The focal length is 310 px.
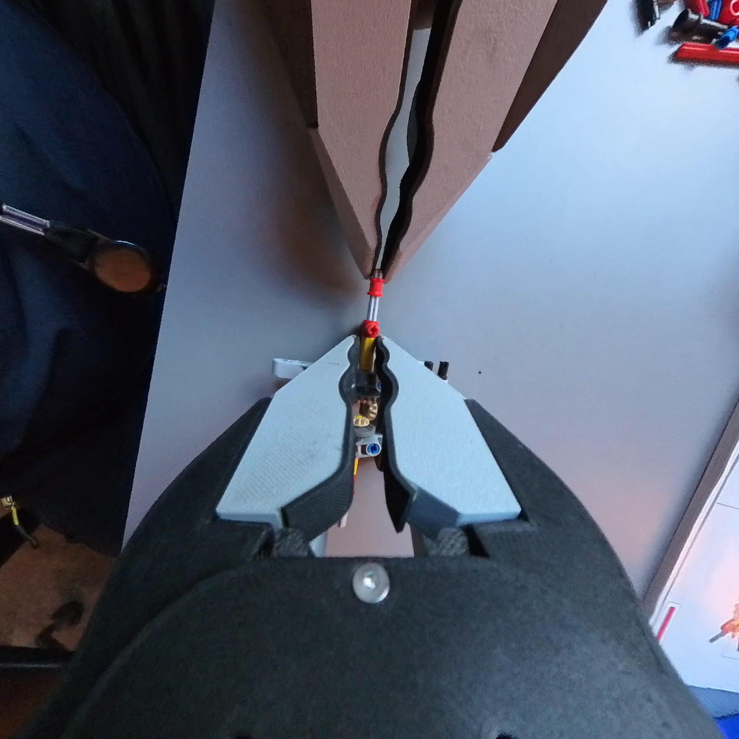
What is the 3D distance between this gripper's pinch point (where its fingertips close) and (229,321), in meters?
0.073

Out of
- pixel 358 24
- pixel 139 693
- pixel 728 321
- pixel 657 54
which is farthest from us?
pixel 728 321

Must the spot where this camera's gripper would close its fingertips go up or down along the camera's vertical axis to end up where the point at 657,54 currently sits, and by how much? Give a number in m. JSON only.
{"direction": "up", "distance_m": 0.140}

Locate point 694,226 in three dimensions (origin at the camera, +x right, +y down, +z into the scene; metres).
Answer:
(0.175, -0.077, 0.167)

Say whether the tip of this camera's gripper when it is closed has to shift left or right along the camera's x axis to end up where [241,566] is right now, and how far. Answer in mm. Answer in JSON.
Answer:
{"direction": "left", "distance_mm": 21}

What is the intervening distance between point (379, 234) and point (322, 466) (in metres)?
0.091

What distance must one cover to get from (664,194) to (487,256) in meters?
0.099

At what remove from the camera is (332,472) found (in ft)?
0.237

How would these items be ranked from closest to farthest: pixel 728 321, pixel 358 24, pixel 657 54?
pixel 358 24 → pixel 657 54 → pixel 728 321

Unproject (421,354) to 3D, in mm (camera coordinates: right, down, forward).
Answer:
(28, -8, 169)

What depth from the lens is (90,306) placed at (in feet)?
0.562

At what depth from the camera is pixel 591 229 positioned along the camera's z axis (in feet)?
0.537

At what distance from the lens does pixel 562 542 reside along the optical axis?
5.9cm

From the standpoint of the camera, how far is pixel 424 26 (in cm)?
12.3

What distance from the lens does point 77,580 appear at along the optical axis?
90.4 centimetres

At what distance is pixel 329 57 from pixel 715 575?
0.342 meters

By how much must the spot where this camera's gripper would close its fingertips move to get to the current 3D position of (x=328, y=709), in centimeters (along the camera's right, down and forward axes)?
(-0.5, 5.6, -11.5)

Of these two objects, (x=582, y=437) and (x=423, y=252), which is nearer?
(x=423, y=252)

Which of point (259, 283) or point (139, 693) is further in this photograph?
point (259, 283)

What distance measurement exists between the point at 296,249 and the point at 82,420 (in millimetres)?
180

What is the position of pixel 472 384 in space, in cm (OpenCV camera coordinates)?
(5.8, 0.9, 17.4)

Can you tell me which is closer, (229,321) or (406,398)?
(406,398)

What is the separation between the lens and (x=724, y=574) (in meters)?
0.202

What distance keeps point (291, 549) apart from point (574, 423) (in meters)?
0.184

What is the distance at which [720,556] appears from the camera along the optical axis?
0.199 metres

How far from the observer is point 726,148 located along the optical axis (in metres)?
0.161

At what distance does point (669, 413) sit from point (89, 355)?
13.39 inches
